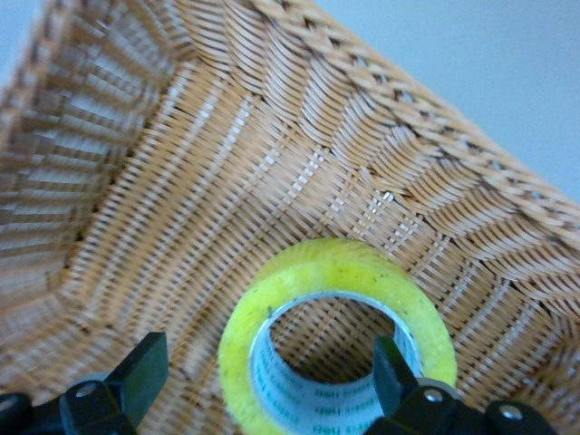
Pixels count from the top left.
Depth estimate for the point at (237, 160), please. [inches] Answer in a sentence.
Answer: The picture puts the point at (237, 160) at a depth of 8.0 inches.
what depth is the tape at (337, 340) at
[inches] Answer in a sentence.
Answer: The tape at (337, 340) sits 8.5 inches from the camera.
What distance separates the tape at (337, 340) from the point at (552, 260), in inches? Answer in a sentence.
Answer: A straight line from the tape at (337, 340) to the point at (552, 260) would be 4.8 inches long.
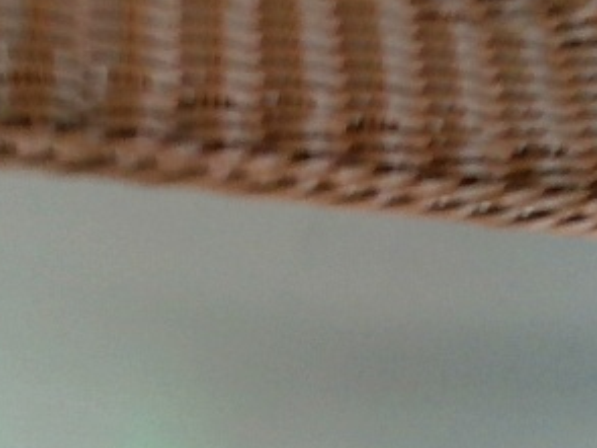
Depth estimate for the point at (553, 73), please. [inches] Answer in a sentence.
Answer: The picture puts the point at (553, 73) at a depth of 8.7 inches.
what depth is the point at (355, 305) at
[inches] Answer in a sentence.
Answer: The point at (355, 305) sits 13.5 inches from the camera.
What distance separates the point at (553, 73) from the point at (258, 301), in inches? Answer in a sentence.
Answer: A straight line from the point at (553, 73) to the point at (258, 301) would be 6.3 inches long.
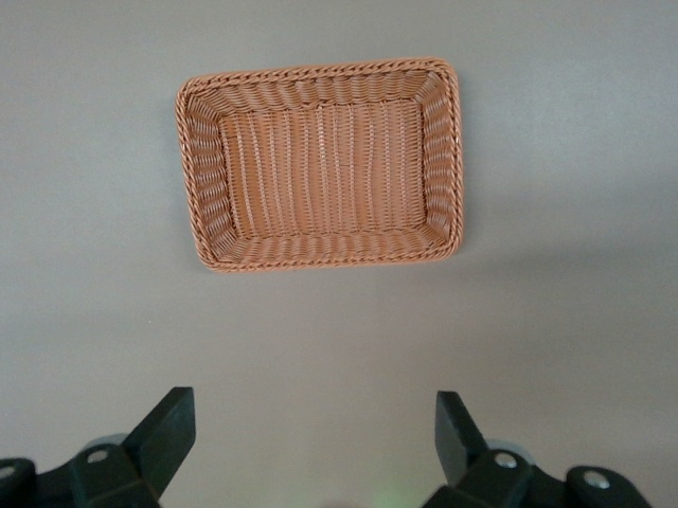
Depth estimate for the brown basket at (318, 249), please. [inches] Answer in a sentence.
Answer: The picture puts the brown basket at (318, 249) at a depth of 21.7 inches.
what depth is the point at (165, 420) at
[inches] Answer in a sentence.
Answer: The point at (165, 420) sits 4.9 inches from the camera.
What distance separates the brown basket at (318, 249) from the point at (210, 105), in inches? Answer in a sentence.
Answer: A straight line from the brown basket at (318, 249) to the point at (210, 105) would be 9.1 inches long.
